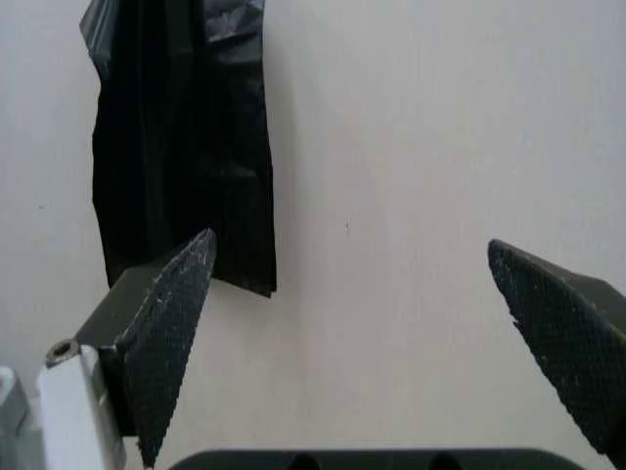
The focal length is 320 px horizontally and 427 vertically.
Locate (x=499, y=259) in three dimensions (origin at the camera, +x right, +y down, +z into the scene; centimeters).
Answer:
(7.0, 0.6, 11.4)

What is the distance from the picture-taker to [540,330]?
0.099 m

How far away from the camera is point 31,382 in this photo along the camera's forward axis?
0.587 m

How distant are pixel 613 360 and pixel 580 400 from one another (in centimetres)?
1.6

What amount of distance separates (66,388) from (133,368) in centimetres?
1.2

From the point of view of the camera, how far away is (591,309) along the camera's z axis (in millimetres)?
81

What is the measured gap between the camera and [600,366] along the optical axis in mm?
80

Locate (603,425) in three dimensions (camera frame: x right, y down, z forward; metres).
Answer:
(0.077, 0.037, 0.081)

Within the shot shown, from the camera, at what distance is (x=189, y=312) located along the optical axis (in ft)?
0.324

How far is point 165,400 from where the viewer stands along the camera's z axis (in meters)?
0.085

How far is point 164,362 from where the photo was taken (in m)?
0.084

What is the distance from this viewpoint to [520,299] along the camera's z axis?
0.348ft

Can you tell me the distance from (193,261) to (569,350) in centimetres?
11.4

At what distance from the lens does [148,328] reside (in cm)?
7.7

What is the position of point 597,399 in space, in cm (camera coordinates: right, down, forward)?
(7.6, 3.2, 8.2)

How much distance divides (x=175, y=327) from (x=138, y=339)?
17 millimetres
